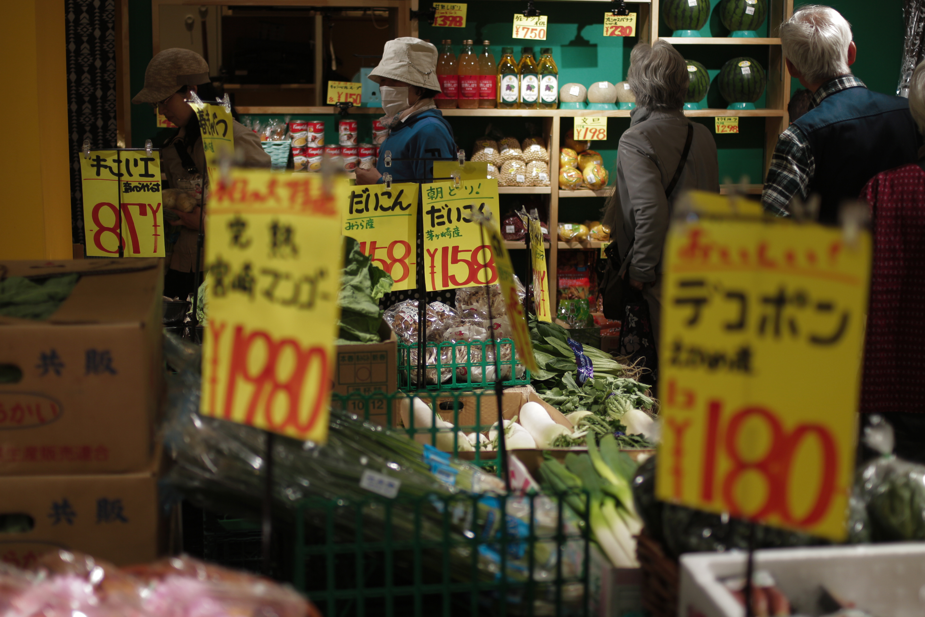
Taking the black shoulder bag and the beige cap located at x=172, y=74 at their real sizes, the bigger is the black shoulder bag.
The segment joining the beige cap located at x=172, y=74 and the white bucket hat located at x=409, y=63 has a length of 0.93 m.
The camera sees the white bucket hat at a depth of 4.62 m.
